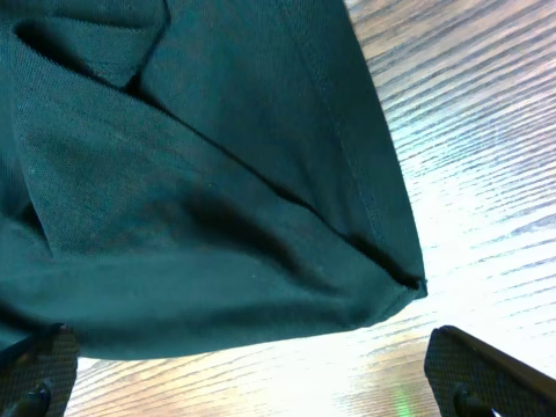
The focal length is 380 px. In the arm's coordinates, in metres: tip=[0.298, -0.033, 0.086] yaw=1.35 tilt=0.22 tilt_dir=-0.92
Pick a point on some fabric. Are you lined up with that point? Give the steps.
Fabric: at (145, 195)
Spot straight below the gripper: (282, 172)
Offset right in the image ≈ -0.066 m
Offset up in the image ≈ -0.017 m
Image right, in the arm's axes = (cos(yaw), sin(yaw)) = (cos(1.35), sin(1.35)) = (0.219, 0.976)
Image up, in the arm's axes = (-sin(yaw), cos(yaw)) = (-0.976, 0.219)
Move = offset right × image right + offset up × image up = -0.066 × (0.219, 0.976) + (-0.017) × (-0.976, 0.219) = (0.002, -0.068) m
New position = tip + move = (0.298, -0.033) + (0.002, -0.068) = (0.300, -0.101) m
Distance to move = √(0.002² + (-0.068)²) = 0.068 m
Lined up (within 0.02 m)? 0.068 ≥ 0.02, so no
